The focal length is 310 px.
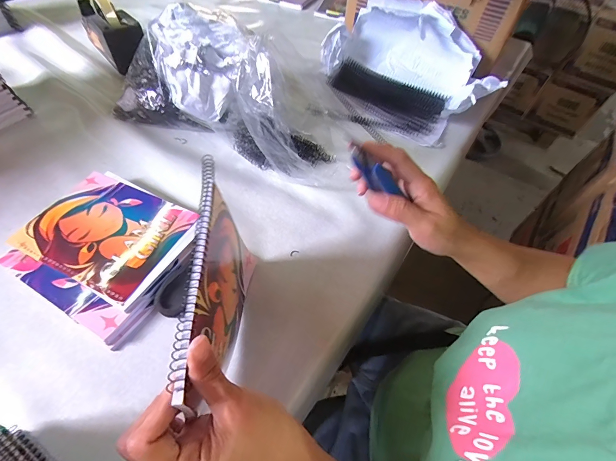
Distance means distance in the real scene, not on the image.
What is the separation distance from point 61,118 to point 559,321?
79.1cm

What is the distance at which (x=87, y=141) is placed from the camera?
53.6cm

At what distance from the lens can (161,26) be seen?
0.465 metres

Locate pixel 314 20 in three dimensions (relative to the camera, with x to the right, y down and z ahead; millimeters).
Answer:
(19, -591, 862)

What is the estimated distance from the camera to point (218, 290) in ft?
0.887

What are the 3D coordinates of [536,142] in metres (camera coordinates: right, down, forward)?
(1.332, -0.515, 1.786)

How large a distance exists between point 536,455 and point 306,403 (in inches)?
8.11

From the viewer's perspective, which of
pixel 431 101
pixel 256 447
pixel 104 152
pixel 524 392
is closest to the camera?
pixel 256 447

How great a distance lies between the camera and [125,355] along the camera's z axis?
34.3 centimetres

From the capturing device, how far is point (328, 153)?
53.6 centimetres

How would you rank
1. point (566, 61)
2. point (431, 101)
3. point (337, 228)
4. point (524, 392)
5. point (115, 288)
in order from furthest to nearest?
point (566, 61), point (431, 101), point (337, 228), point (115, 288), point (524, 392)

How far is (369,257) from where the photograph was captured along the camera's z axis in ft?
1.384

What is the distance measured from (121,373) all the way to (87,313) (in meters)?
0.079

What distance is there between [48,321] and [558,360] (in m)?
0.503

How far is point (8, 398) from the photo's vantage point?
31.3cm

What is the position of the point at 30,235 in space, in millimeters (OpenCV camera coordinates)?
(-363, 6, 401)

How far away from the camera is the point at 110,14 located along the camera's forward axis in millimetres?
614

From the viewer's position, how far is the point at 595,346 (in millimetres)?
196

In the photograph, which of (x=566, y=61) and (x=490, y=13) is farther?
(x=566, y=61)

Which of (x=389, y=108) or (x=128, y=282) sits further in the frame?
(x=389, y=108)

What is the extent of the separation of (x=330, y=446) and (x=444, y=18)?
2.411ft

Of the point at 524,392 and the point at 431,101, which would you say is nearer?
the point at 524,392

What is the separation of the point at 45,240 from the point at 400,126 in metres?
0.594
